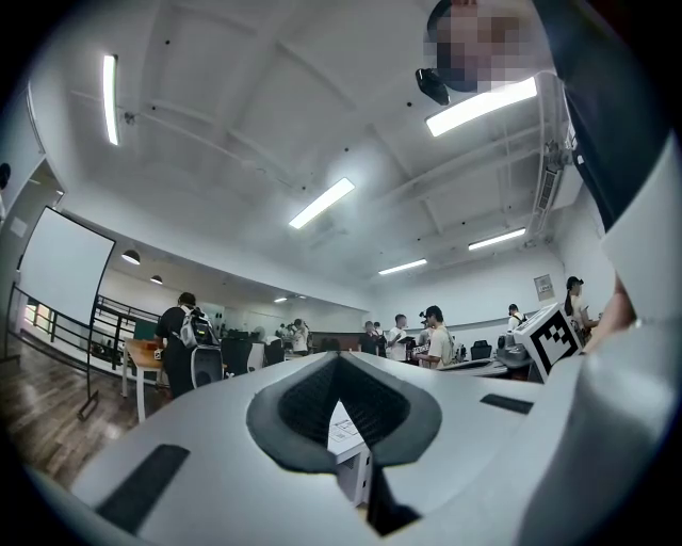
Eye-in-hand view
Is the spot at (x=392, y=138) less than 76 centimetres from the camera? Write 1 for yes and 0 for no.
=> 0
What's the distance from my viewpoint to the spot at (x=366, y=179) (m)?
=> 2.562 metres
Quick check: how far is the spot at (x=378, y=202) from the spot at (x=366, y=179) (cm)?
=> 50.9 centimetres
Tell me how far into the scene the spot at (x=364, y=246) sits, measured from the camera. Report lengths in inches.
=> 167.7 inches
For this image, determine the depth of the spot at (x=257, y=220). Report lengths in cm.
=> 339.3 centimetres
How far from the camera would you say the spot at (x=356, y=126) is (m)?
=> 1.775 metres
